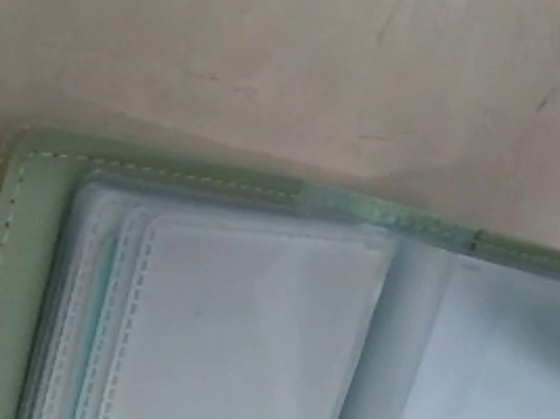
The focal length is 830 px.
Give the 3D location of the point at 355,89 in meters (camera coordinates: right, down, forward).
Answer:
(0.013, -0.021, 0.148)

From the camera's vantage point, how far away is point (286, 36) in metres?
0.133

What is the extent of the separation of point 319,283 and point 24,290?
0.160 ft

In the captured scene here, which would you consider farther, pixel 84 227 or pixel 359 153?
pixel 359 153

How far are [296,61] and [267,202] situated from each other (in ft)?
0.077

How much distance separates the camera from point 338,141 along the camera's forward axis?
149 mm

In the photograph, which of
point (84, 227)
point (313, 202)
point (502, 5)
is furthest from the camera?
point (502, 5)

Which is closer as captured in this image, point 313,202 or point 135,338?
point 135,338

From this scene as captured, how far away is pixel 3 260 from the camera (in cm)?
10.0

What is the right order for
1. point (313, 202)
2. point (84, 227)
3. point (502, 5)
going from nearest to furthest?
point (84, 227), point (313, 202), point (502, 5)

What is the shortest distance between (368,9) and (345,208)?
34 millimetres

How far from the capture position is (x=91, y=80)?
0.358 ft

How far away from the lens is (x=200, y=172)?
0.417ft

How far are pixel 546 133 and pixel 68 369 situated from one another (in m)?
0.139

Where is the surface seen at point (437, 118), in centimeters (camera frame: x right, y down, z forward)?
(3.1, -1.7, 16.9)

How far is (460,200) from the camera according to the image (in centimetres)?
18.4

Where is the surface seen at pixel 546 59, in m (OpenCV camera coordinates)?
(0.058, -0.032, 0.192)

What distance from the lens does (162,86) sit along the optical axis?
118 mm

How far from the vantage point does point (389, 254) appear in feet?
0.466

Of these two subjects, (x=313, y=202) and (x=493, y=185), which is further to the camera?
(x=493, y=185)

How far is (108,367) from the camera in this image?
0.107m

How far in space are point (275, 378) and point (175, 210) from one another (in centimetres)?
3.7
